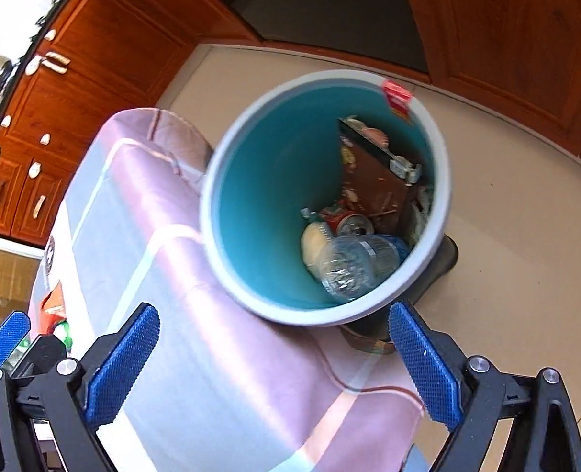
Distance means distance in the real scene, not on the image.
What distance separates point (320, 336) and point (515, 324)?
0.446 m

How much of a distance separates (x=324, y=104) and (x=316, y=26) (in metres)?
0.492

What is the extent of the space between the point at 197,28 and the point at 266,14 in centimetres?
50.9

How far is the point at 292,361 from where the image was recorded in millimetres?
218

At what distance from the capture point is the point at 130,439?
213mm

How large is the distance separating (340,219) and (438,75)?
1.352ft

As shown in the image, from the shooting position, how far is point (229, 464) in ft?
0.509

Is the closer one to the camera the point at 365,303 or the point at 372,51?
the point at 365,303

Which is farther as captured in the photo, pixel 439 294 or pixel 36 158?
pixel 36 158

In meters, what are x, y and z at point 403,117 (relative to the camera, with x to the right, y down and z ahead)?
(0.101, -0.103, 0.230)

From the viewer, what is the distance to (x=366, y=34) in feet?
1.702

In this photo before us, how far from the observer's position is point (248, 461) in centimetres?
14.9

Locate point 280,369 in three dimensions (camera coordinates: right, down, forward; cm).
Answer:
(-0.6, 9.6, 19.6)

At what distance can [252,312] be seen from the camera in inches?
9.23

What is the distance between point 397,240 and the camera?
0.312 m

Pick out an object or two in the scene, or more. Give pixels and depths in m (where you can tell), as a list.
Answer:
- can [352, 224]: 0.377 m
- pale bowl [314, 241]: 0.372 m
- floor [541, 250]
- brown carton [379, 183]: 0.305 m
- red tag [396, 95]: 0.213 m
- clear bottle [351, 262]

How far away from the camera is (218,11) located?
0.722m

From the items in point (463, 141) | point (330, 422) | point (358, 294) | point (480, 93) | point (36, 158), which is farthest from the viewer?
point (36, 158)
